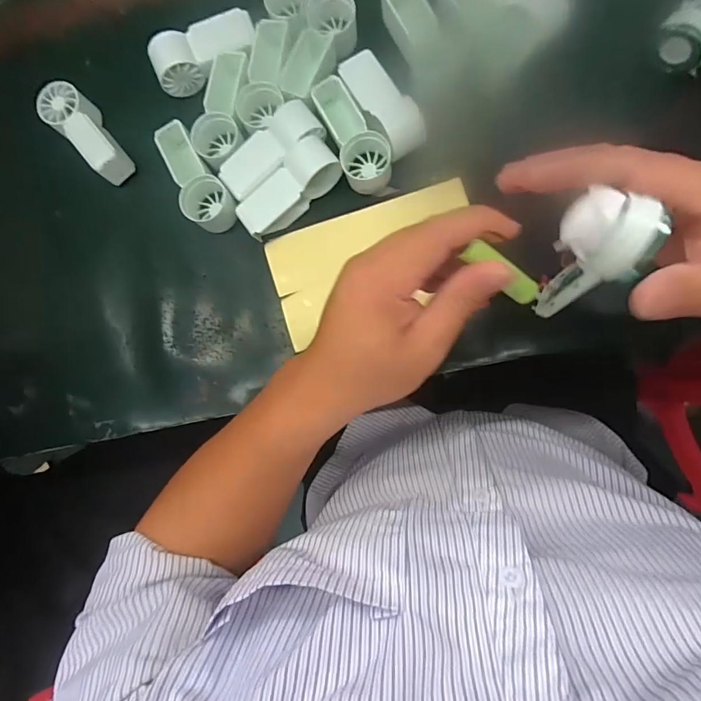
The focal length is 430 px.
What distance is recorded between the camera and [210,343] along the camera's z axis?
1.243 ft

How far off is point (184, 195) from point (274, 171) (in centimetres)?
7.8

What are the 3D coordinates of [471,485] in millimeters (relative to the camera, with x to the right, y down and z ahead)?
(86, 96, 311)

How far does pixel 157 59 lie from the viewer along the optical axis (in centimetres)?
37.2

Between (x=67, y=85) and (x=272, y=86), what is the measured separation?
183mm

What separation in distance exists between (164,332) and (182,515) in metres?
0.166

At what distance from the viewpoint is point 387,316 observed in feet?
0.690

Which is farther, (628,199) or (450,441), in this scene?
(450,441)

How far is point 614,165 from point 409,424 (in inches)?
12.99

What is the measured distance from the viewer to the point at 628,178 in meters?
0.205

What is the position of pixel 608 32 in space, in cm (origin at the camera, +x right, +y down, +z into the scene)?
(23.3, -28.8, 39.6)

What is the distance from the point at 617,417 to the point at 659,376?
50.3 centimetres

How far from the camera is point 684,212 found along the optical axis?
205 mm

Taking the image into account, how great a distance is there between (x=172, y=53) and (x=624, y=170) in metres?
0.368

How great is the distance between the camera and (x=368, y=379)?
0.236 meters

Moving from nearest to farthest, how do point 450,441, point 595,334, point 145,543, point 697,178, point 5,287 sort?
1. point 697,178
2. point 145,543
3. point 450,441
4. point 5,287
5. point 595,334

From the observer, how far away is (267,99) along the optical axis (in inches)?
15.11

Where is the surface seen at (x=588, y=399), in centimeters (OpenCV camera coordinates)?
(29.8, 6.2, 54.7)

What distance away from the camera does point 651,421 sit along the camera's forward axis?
37.32 inches

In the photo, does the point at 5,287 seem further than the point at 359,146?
Yes

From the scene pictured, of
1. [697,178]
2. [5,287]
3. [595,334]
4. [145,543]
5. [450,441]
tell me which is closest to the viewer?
[697,178]

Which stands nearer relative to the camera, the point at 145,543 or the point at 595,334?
the point at 145,543

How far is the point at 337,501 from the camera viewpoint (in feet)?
1.135
